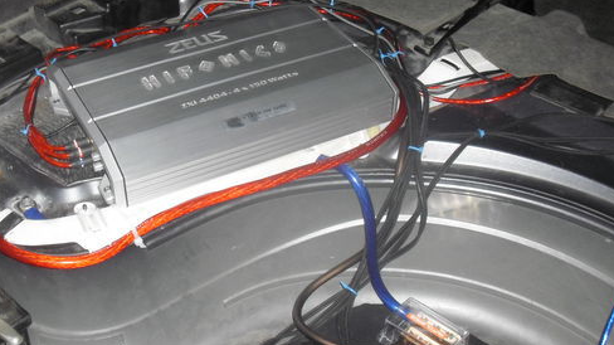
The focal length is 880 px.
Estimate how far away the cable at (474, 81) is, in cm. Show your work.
Edges: (428, 89), (512, 74)
Actual size ~ 11.2 cm
Size in pixels = sqrt((512 - 428)**2 + (89 - 74)**2) = 85 px
Distance from the camera = focal length * actual size / size in pixels = 880 * 11.2 / 85 = 116.0 cm
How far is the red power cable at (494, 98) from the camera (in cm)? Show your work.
Edges: (431, 98), (532, 85)
Actual size ~ 13.1 cm
Size in pixels = sqrt((532 - 431)**2 + (98 - 85)**2) = 102 px
Distance from the camera = focal length * actual size / size in pixels = 880 * 13.1 / 102 = 113.0 cm
